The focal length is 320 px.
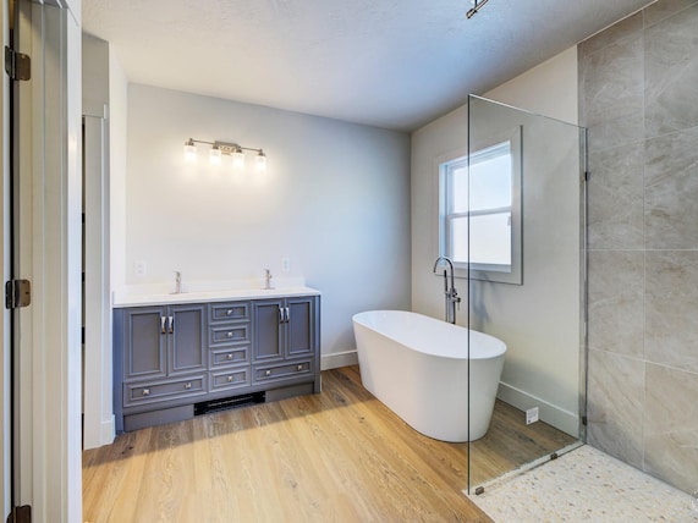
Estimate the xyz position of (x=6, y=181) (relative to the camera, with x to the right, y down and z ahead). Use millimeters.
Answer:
(-1085, -254, 986)

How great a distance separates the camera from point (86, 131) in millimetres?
1961

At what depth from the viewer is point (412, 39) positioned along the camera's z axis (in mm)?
2030

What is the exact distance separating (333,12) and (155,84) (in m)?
1.64

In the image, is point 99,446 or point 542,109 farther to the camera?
point 542,109

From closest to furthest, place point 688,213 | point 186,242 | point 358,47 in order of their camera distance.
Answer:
point 688,213, point 358,47, point 186,242

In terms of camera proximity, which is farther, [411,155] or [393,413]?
[411,155]

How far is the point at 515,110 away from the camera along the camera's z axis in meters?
2.13

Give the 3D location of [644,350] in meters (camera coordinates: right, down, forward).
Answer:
(1.65, 0.50, 1.86)

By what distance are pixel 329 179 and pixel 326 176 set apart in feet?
0.11

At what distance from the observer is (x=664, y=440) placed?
179 cm

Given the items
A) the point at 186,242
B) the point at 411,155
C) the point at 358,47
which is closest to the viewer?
the point at 358,47

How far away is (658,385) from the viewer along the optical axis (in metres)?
1.81

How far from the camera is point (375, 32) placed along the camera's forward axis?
196cm

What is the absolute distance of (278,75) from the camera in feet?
7.97

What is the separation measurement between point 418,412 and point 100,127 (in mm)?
2788

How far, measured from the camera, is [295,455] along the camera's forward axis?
195 centimetres

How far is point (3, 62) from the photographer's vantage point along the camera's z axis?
37.5 inches

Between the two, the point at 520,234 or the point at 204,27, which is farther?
the point at 520,234

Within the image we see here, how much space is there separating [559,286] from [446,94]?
70.8 inches

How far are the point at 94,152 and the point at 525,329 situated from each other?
3053 millimetres

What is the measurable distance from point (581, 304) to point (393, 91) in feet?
6.99

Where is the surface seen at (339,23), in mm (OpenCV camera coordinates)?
(-60, -1387, 1882)
